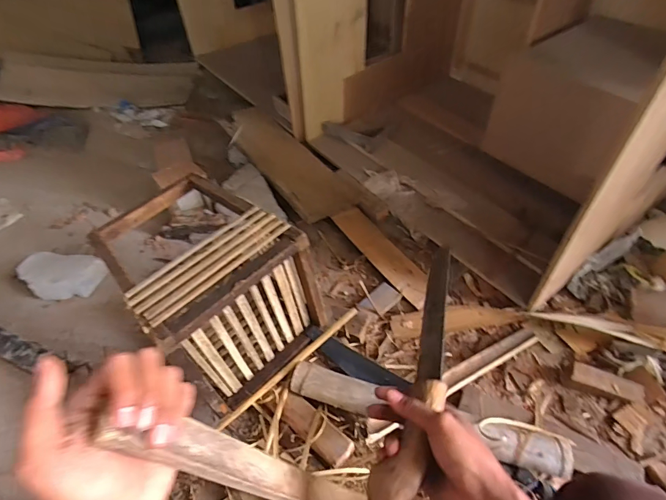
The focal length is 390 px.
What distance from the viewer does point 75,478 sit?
0.231 metres

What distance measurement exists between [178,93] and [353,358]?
1.635m

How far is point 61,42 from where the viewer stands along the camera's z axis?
6.410ft

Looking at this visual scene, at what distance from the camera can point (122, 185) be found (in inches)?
56.43

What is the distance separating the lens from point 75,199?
1337mm

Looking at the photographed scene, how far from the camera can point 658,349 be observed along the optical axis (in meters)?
0.790

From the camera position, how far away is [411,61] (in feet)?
4.809

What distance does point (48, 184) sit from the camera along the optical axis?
4.601ft

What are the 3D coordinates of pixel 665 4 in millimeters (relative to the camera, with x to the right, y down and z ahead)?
(981, -723, 1177)

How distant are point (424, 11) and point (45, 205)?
146.2cm

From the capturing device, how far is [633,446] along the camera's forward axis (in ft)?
2.417

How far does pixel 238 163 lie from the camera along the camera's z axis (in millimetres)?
1349

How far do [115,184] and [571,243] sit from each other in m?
1.444

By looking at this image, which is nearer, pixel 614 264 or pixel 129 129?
pixel 614 264

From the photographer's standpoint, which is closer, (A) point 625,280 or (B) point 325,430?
(B) point 325,430

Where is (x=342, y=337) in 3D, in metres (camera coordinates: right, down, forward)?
(0.022, 0.201, 0.889)

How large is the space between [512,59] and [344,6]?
510 mm

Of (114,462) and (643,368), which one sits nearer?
(114,462)

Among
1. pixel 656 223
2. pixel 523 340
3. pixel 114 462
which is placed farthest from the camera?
pixel 656 223

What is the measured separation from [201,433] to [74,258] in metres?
0.957

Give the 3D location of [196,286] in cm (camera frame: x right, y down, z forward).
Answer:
(-22.3, 6.0, 62.9)

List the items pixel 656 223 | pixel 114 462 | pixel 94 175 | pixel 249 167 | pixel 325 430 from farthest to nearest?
pixel 94 175 → pixel 249 167 → pixel 656 223 → pixel 325 430 → pixel 114 462

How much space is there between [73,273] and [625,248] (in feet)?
4.721
